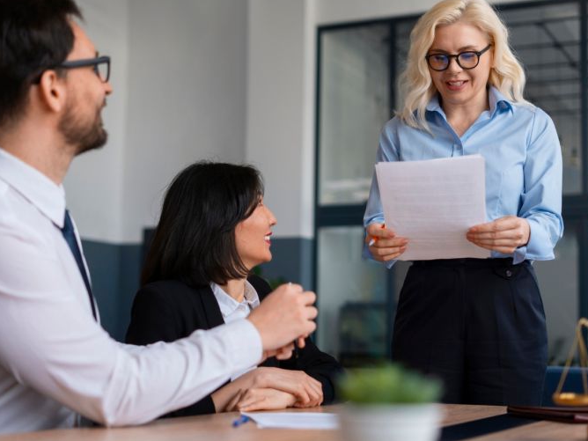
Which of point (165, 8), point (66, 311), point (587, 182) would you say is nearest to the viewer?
point (66, 311)

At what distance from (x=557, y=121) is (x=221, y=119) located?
10.5 feet

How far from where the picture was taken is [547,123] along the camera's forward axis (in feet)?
8.90

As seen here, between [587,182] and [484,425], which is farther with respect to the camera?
[587,182]

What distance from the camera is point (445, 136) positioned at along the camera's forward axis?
9.00ft

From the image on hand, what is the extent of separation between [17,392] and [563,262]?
282 inches

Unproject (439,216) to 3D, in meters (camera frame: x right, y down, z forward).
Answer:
(0.38, -0.01, 2.46)

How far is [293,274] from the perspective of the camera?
28.7 ft

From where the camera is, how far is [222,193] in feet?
8.31

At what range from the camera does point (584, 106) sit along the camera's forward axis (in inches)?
323

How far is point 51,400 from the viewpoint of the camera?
5.27 ft

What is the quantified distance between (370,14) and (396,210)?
6625 millimetres

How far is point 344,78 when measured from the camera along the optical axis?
9.02 m

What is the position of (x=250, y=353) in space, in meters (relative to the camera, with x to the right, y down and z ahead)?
(-0.07, 0.22, 1.57)

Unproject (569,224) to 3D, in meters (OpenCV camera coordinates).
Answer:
(2.37, 0.03, 8.18)

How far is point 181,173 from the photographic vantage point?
2536 mm

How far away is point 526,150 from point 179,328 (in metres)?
1.10

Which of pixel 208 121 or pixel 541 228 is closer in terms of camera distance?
pixel 541 228

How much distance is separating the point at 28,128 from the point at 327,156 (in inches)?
290

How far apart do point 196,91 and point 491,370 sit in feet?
24.5

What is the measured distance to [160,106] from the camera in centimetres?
973

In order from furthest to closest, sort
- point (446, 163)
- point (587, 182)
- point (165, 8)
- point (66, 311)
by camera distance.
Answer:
1. point (165, 8)
2. point (587, 182)
3. point (446, 163)
4. point (66, 311)
